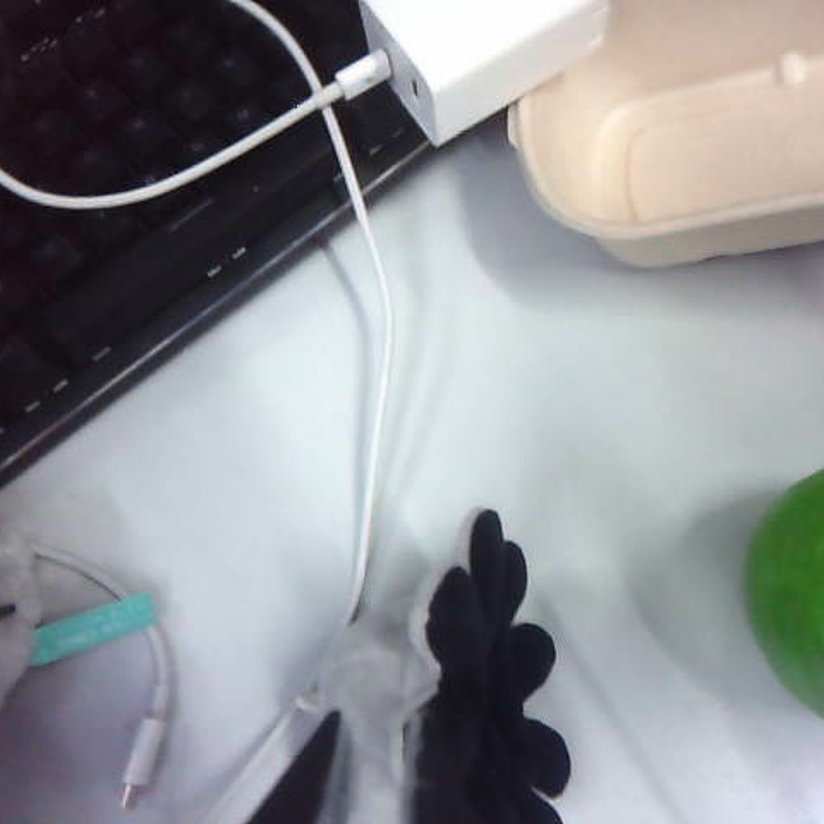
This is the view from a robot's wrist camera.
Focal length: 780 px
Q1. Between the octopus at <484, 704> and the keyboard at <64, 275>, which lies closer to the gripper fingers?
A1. the octopus

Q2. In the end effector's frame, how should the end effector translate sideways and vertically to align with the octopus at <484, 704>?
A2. right by 16 mm / down by 78 mm

